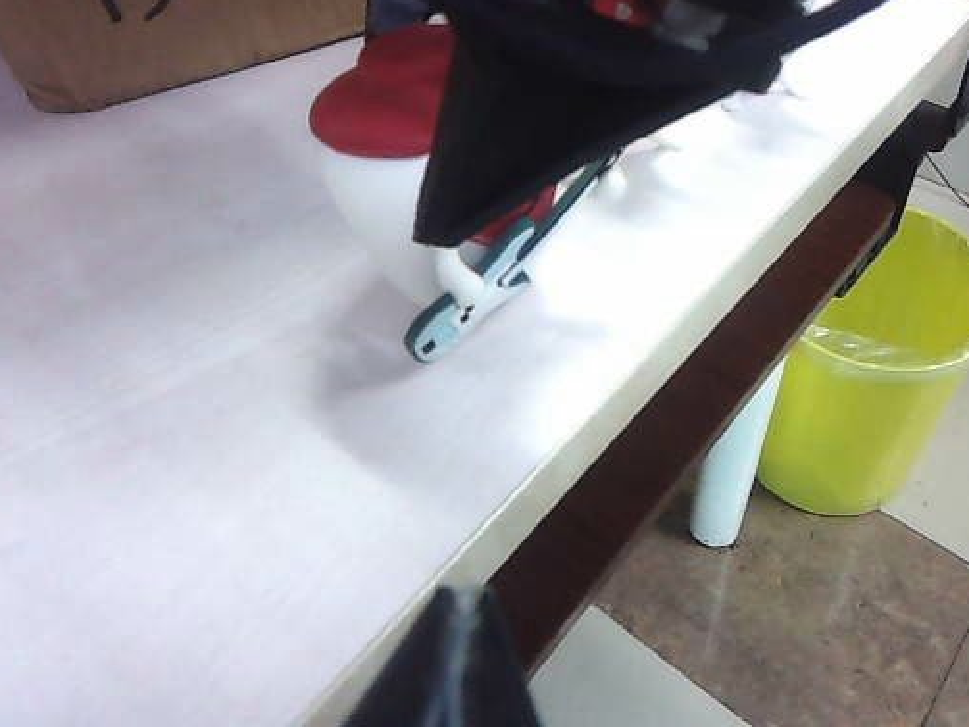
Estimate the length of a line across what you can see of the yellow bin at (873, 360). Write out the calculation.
True span ≈ 34.2 cm
Opposite edges: (791, 505), (962, 233)
Span in the image = √((962 − 791)² + (505 − 233)²) = 321 px
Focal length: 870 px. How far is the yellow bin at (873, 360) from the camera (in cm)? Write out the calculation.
Depth = focal length × true span / span in the image = 870 × 34.2 / 321 = 92.7 cm
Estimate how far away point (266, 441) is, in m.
0.222
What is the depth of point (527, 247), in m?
0.229
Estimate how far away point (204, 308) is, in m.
0.257
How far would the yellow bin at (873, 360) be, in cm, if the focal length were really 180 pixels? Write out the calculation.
Depth = focal length × true span / span in the image = 180 × 34.2 / 321 = 19.2 cm
